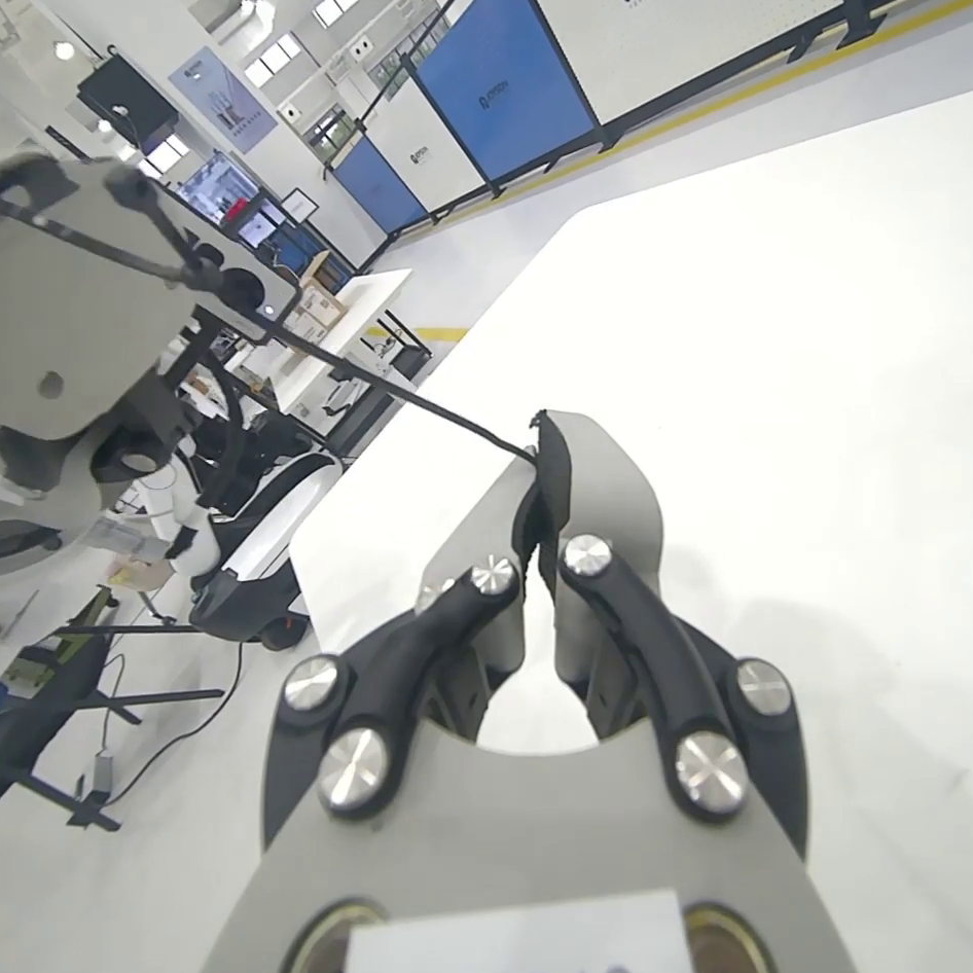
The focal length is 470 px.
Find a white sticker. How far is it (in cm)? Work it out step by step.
Pixel: (612, 958)
Edges: (348, 955), (688, 955)
Size in the image = 688 − 348 = 340 px
Real size ≈ 3.2 cm
Depth = focal length × real size / size in the image = 470 × 3.2 / 340 = 4.4 cm
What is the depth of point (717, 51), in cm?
207.2
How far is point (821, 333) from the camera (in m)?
0.27
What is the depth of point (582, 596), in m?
0.08
